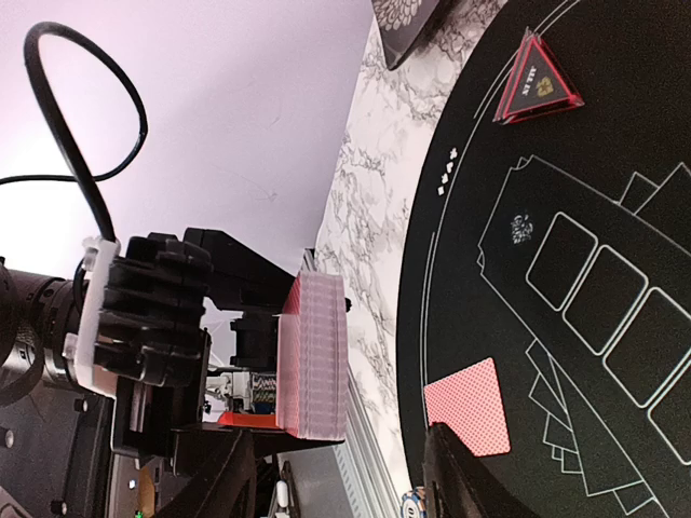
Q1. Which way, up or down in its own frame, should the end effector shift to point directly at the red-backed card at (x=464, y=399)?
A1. down

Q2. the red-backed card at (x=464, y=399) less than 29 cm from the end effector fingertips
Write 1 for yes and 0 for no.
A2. 1

